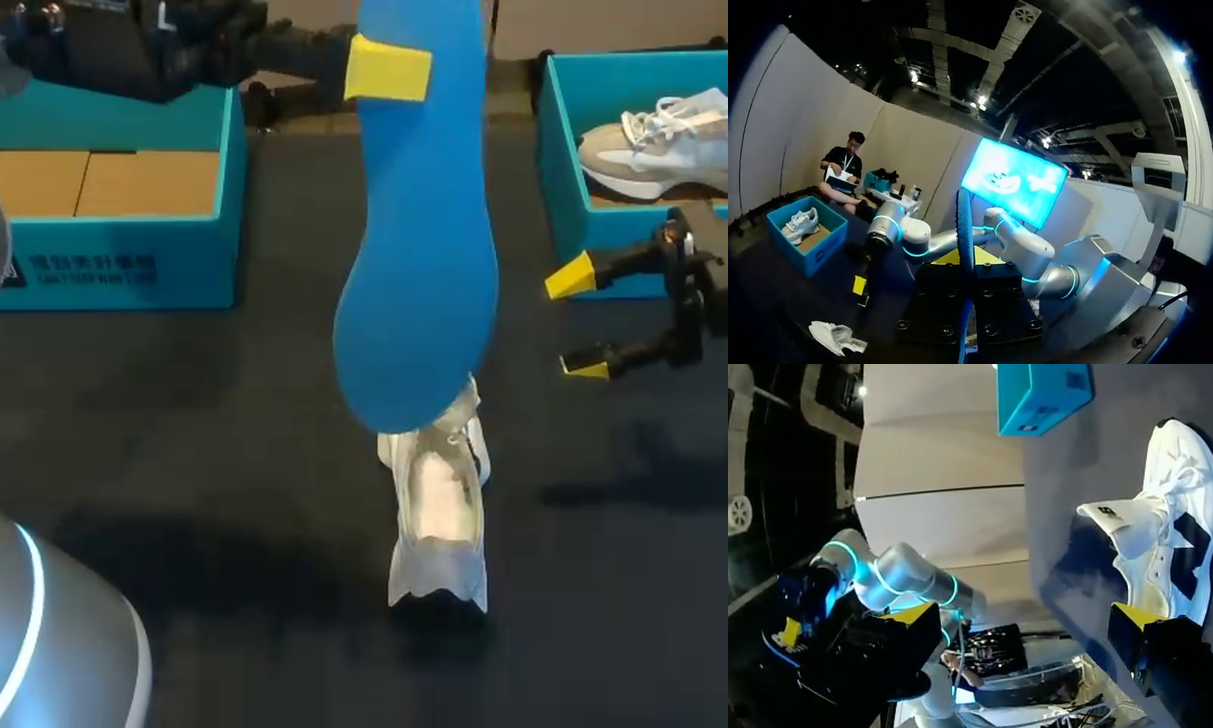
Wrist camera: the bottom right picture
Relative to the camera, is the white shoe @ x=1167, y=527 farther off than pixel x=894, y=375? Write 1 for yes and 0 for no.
0
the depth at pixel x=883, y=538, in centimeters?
Roughly 189 cm.
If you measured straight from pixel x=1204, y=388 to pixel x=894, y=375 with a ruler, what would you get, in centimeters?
Best guess: 206 cm.
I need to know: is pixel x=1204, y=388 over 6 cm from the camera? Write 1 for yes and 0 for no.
1
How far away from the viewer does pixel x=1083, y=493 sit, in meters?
Close to 0.49 m.
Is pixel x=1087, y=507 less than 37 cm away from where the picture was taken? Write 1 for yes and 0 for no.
1
